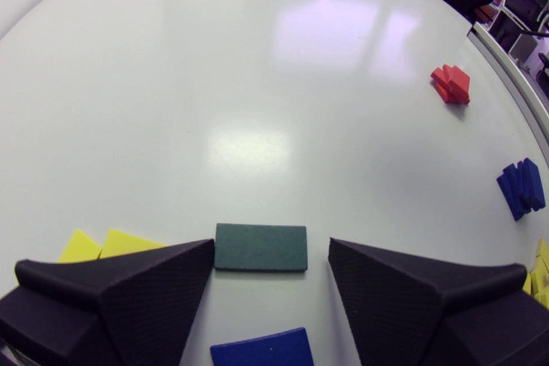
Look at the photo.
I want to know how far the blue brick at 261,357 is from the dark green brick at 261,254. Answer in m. approximately 0.047 m
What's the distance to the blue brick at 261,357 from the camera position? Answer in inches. approximately 3.5 in
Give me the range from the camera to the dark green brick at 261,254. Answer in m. approximately 0.112 m
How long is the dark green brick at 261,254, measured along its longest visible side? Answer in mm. approximately 42 mm
